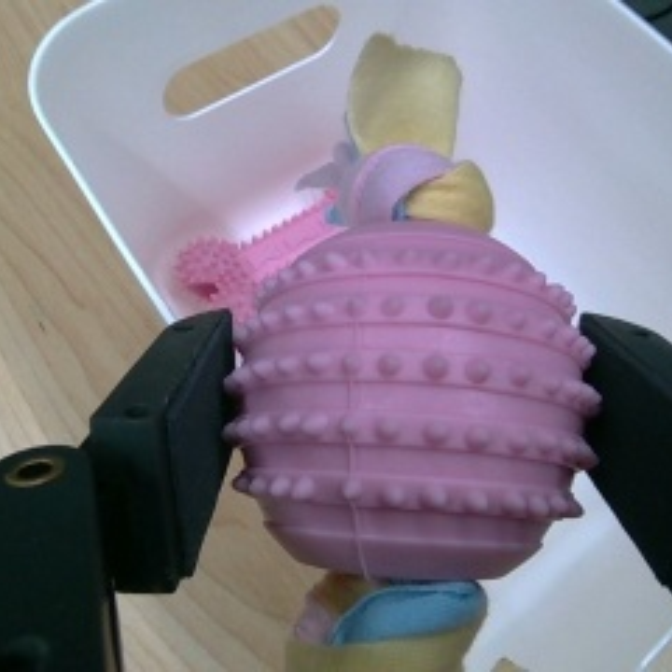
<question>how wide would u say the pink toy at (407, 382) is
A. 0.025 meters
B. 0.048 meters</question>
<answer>B.</answer>
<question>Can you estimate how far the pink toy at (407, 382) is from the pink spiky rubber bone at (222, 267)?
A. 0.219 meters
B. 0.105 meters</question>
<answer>A.</answer>
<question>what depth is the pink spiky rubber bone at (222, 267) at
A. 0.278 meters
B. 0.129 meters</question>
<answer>A.</answer>
